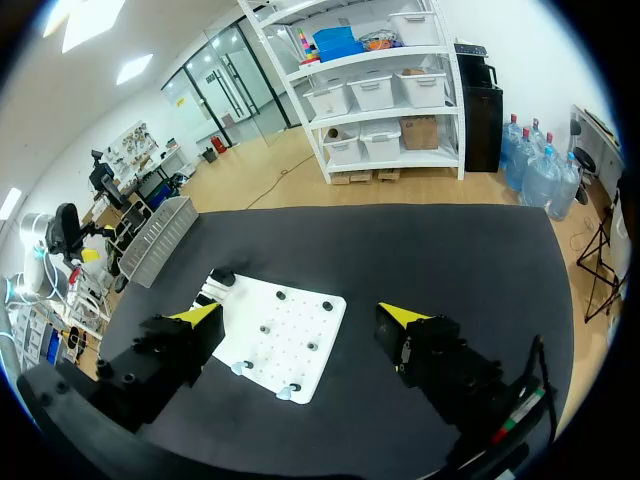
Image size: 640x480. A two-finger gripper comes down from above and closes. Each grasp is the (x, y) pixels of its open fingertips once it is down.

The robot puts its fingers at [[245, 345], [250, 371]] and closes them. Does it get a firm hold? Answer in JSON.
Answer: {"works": false, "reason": "finger_hits_object"}

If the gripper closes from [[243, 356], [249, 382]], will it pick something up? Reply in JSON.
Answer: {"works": true}

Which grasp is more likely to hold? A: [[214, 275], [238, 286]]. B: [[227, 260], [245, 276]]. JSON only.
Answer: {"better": "A", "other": "slips"}

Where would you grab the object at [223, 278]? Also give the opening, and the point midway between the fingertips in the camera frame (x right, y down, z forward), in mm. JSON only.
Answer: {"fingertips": [[220, 294], [234, 266]], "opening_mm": 65, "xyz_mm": [-154, 91, 382]}

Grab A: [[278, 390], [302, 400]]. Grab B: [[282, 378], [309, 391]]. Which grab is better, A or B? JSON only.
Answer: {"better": "A", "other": "slips"}

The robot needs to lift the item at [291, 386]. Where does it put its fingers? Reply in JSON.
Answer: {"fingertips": [[278, 387], [304, 400]]}

